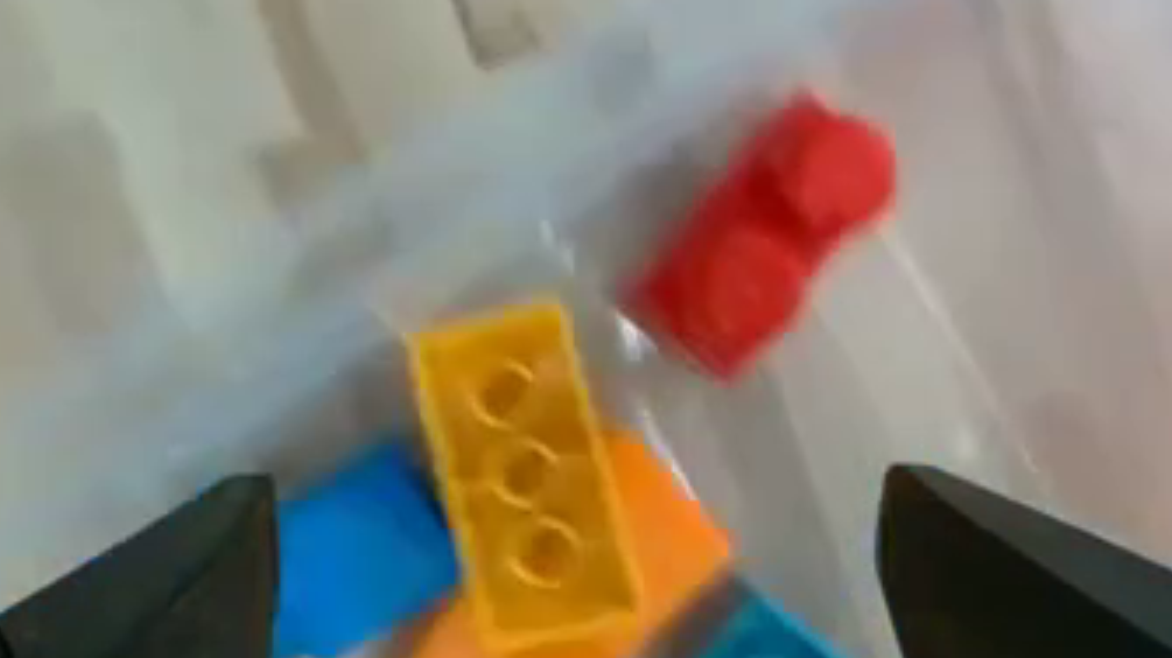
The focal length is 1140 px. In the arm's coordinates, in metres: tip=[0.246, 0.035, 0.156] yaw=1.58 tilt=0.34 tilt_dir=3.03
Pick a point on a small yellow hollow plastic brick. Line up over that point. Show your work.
Small yellow hollow plastic brick: at (530, 502)
Spot straight below the gripper: (526, 421)
Error right in the picture ≈ 0.001 m
Error up in the picture ≈ -0.016 m
Picture right, in the arm's axes = (cos(yaw), sin(yaw)) = (cos(1.58), sin(1.58)) = (-0.009, 1.000)
Picture up, in the arm's axes = (-sin(yaw), cos(yaw)) = (-1.000, -0.009)
Move = error right × picture right + error up × picture up = 0.001 × (-0.009, 1.000) + (-0.016) × (-1.000, -0.009) = (0.016, 0.001) m
Goal = tip + move = (0.246, 0.035) + (0.016, 0.001) = (0.262, 0.036) m
Distance to move = √(0.016² + 0.001²) = 0.016 m
Lined up before the move (within 0.02 m)? 0.016 < 0.02, so yes
